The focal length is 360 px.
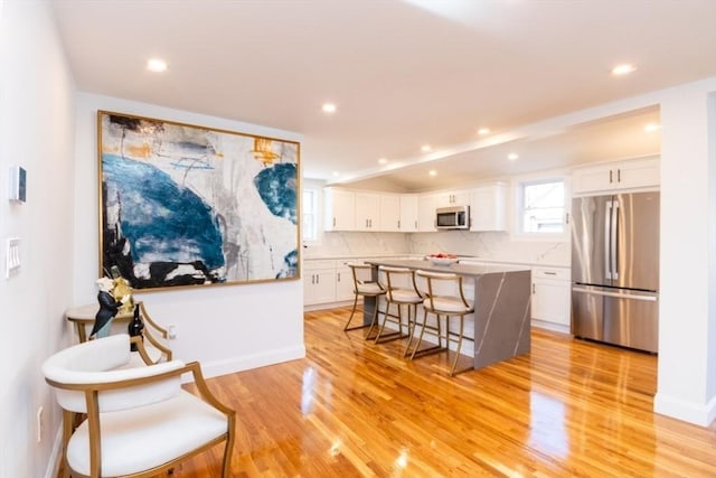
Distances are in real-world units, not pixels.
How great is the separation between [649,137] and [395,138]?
2.77 m

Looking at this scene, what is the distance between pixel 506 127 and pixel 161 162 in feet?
10.3

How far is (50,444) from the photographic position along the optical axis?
1.89m

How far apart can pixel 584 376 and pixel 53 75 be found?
443 centimetres

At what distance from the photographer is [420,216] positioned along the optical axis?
23.3 ft

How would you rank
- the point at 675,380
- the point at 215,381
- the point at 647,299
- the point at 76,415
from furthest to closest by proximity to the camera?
1. the point at 647,299
2. the point at 215,381
3. the point at 675,380
4. the point at 76,415

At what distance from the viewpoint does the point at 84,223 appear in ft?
9.00

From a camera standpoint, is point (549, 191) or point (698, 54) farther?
point (549, 191)

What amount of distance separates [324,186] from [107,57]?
450cm

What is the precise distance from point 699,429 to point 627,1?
2.69 metres

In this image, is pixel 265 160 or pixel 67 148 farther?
pixel 265 160

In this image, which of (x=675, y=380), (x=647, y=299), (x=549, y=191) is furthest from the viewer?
(x=549, y=191)

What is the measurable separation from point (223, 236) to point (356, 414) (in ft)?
6.28

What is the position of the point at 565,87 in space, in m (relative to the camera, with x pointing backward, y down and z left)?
(-2.62, -1.10, -1.51)

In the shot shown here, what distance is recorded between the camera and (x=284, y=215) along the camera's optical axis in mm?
3676

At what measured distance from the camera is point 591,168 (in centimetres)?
439

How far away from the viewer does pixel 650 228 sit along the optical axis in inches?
152

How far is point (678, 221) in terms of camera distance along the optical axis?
8.39 ft

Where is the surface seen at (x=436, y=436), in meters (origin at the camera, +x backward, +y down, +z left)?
(-2.32, 1.27, -0.51)

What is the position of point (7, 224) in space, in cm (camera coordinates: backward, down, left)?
(-117, -5, 114)

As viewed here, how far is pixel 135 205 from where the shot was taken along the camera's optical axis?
290cm

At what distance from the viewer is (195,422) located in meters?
1.58

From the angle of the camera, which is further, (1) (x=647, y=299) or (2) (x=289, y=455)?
(1) (x=647, y=299)
